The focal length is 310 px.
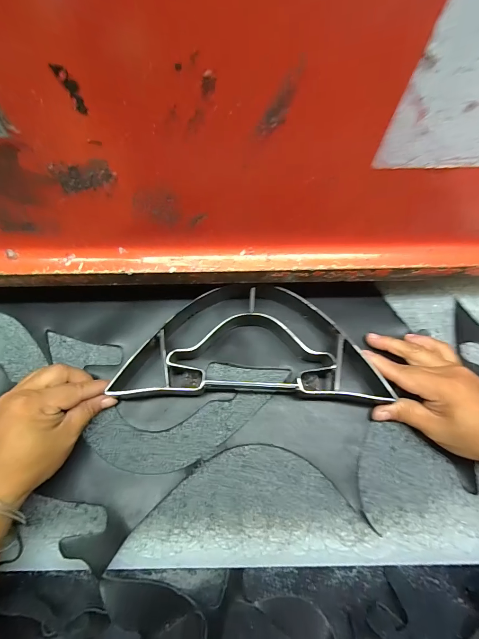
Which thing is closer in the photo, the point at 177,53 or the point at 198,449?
the point at 177,53

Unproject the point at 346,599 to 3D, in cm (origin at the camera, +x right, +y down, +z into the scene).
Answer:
(9.9, 26.0, 29.2)

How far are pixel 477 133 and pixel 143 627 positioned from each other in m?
0.467

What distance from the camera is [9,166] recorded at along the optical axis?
0.226 m

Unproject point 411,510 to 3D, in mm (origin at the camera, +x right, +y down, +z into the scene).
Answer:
(160, 179, 294)

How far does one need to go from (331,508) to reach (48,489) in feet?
0.862

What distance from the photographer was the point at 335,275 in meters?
0.324

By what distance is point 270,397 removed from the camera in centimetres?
33.3

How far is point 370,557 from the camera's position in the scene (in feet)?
0.908

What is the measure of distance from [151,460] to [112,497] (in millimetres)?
45

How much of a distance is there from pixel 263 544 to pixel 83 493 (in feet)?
0.562

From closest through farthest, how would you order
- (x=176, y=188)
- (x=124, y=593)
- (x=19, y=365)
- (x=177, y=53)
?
1. (x=177, y=53)
2. (x=176, y=188)
3. (x=124, y=593)
4. (x=19, y=365)

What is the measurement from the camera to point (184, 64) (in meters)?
0.169

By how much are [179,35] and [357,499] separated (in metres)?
0.369

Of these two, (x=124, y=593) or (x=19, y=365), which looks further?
(x=19, y=365)

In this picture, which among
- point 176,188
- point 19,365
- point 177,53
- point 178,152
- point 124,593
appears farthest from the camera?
point 19,365

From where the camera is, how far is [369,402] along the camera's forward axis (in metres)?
0.328

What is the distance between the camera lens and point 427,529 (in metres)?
0.286

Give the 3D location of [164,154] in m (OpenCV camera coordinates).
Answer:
(-0.053, -0.115, 0.220)

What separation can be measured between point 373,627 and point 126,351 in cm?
34.4

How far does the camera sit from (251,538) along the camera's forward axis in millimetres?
281

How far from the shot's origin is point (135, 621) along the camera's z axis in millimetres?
272
